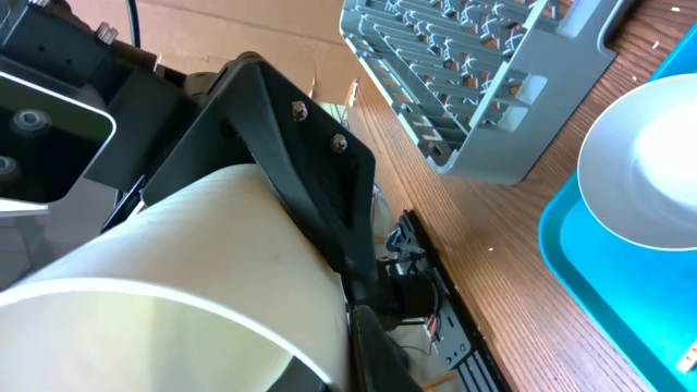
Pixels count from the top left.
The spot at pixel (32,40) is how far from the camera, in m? 0.101 m
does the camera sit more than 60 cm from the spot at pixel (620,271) no
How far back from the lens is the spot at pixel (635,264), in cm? 29.5 cm
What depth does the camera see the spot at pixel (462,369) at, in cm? 45.9 cm
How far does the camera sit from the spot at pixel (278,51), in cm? 82.5 cm
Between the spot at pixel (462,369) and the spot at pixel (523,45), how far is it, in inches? 15.4 in
